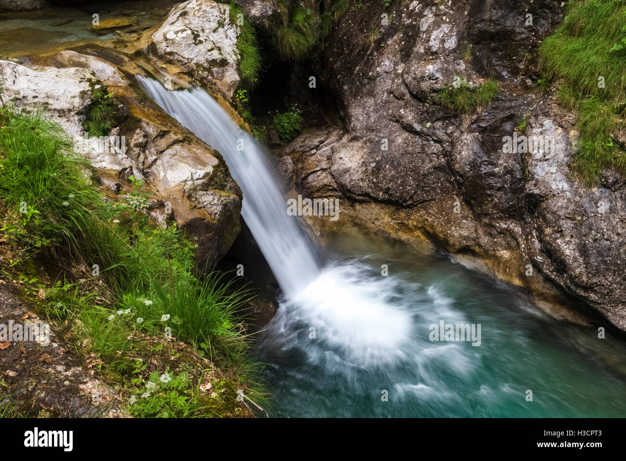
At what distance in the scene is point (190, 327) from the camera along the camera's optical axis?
3404mm

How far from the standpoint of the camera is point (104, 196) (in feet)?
12.6

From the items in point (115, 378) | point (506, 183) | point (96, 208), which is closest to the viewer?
point (115, 378)

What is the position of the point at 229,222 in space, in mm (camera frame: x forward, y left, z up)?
(5012, 1044, 105)

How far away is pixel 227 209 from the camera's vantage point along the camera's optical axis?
490 cm

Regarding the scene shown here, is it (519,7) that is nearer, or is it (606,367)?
(606,367)

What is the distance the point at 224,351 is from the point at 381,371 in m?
2.24

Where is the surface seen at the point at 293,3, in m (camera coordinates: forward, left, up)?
(8.03, 0.40, 4.54)

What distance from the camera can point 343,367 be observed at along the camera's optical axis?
500 cm

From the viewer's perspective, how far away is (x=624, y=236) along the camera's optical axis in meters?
5.30

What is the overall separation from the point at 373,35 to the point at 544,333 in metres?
6.08

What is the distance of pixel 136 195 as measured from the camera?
163 inches

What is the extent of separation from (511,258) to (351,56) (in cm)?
493

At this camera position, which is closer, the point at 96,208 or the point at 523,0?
the point at 96,208

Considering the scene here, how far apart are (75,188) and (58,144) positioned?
447 millimetres

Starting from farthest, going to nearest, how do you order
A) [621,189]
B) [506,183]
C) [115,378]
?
1. [506,183]
2. [621,189]
3. [115,378]

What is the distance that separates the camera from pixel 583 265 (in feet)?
17.9

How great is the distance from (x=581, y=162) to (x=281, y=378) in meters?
5.02

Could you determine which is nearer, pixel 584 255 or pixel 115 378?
pixel 115 378

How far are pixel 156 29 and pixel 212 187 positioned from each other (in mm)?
4493

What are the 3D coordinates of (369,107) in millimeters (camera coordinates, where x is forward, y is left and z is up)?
(7723, -1080, 2368)

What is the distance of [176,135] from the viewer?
5.29 m

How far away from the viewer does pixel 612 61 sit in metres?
5.54
